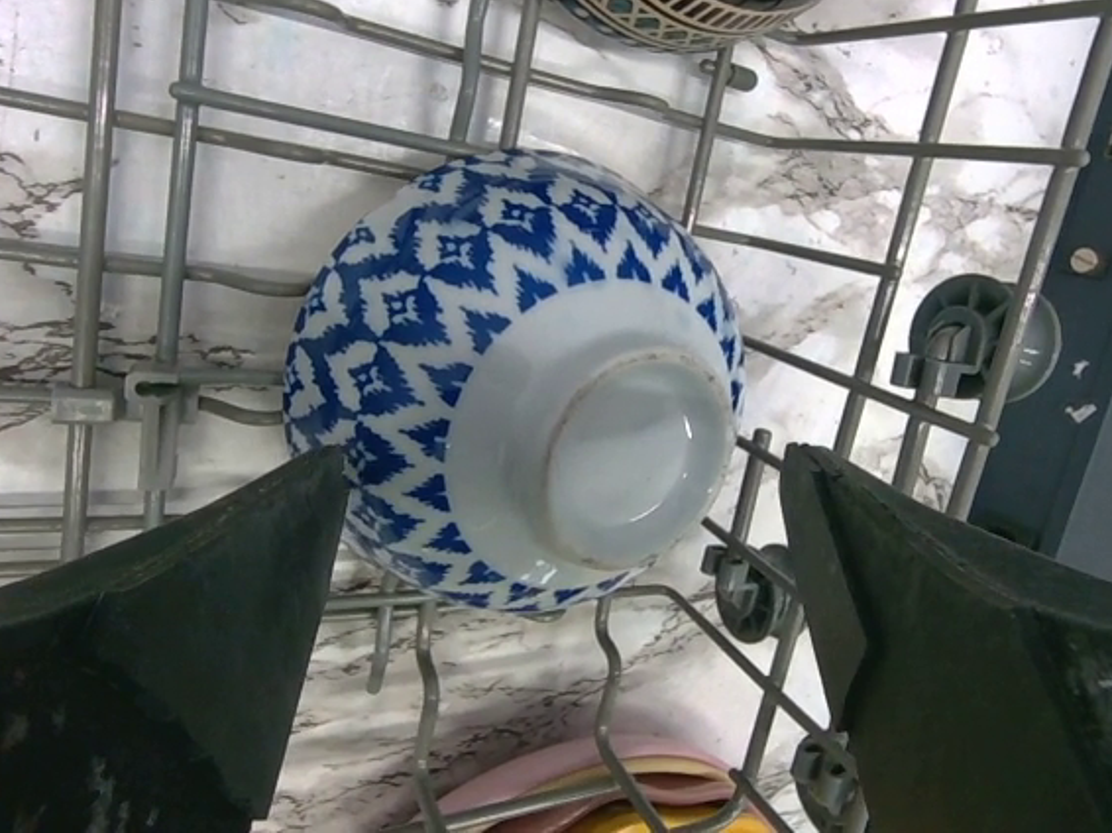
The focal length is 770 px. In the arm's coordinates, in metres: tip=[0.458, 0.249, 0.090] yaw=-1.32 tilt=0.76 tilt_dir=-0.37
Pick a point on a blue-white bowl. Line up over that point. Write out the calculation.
Blue-white bowl: at (519, 350)
Going straight down, the gripper lands at: (567, 467)
Error right in the image ≈ -0.007 m
Error up in the image ≈ 0.022 m
Image right, in the arm's axes = (cos(yaw), sin(yaw)) = (cos(-1.32), sin(-1.32)) = (0.248, -0.969)
Image up, in the arm's axes = (-sin(yaw), cos(yaw)) = (0.969, 0.248)
Move = error right · image right + error up · image up = -0.007 · (0.248, -0.969) + 0.022 · (0.969, 0.248) = (0.020, 0.012) m
Target = tip + move = (0.458, 0.249) + (0.020, 0.012) = (0.478, 0.261) m
Length of the move = √(0.020² + 0.012²) = 0.023 m
Already lined up (within 0.02 m)? 0.023 ≥ 0.02, so no
